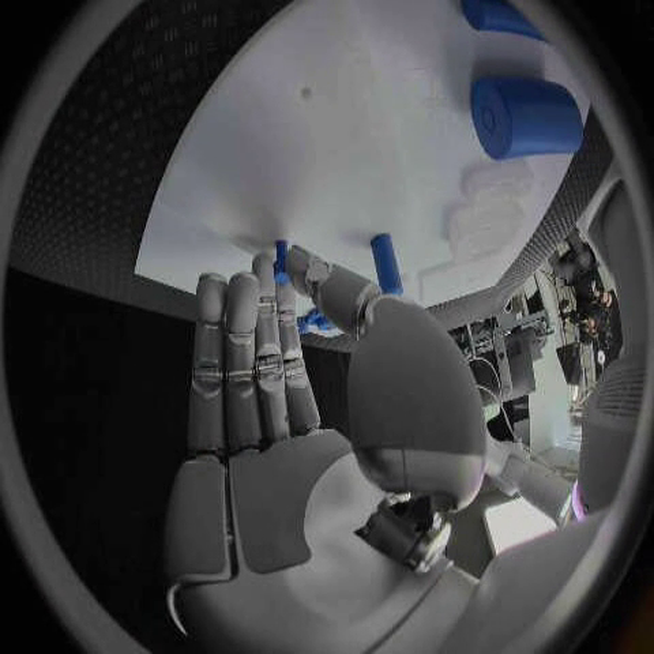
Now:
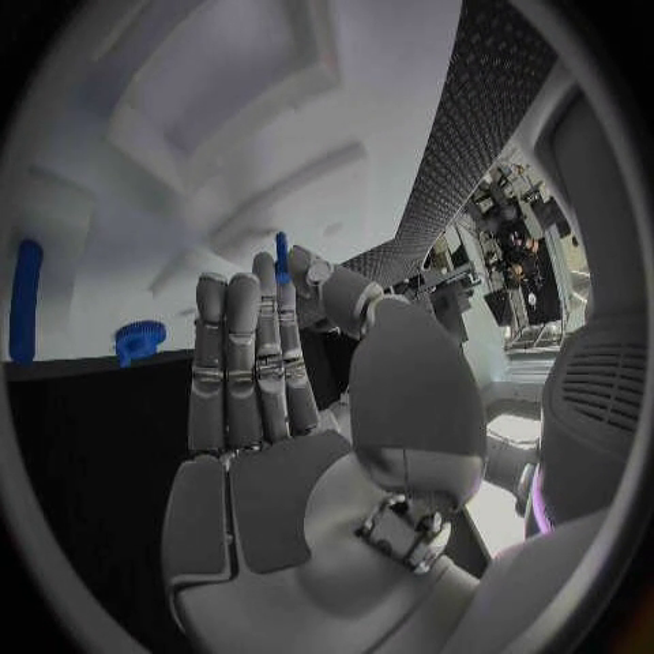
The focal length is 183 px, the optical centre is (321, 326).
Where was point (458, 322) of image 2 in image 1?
[527, 370]
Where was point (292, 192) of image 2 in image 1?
[468, 264]
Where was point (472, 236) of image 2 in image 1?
[548, 281]
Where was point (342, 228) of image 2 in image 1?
[473, 280]
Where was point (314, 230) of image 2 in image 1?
[462, 280]
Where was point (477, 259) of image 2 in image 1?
[552, 307]
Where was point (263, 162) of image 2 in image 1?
[466, 251]
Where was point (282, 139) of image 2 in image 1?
[477, 245]
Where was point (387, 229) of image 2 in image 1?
[492, 282]
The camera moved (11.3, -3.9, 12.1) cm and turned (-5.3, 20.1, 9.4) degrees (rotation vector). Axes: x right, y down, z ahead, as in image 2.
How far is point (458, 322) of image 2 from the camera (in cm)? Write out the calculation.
Match in image 1: (527, 370)
Lens distortion: too large to triangulate
Estimated depth ≈ 112.0 cm
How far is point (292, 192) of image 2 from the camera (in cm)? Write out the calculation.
Match in image 1: (468, 264)
Lens distortion: too large to triangulate
Estimated depth ≈ 9.7 cm
